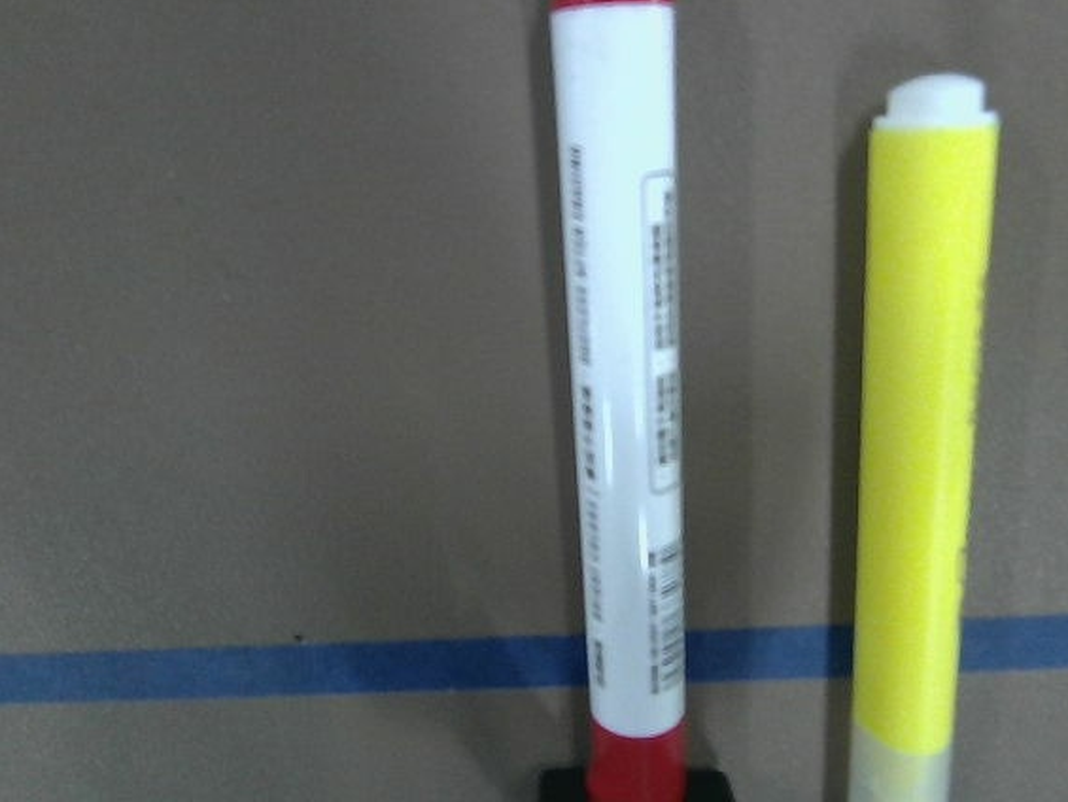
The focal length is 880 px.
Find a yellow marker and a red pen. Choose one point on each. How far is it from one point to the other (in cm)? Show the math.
Yellow marker: at (921, 441), depth ≈ 12.4 cm
Red pen: at (617, 366), depth ≈ 12.1 cm
Difference across the image ≈ 4.4 cm
Depth difference = 12.4 − 12.1 = 0.3 cm
Distance = √(difference across the image² + depth difference²) = √(4.4² + 0.3²) = 4.4 cm
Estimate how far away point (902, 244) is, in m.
0.117
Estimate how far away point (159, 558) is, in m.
0.148
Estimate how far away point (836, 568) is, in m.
0.143
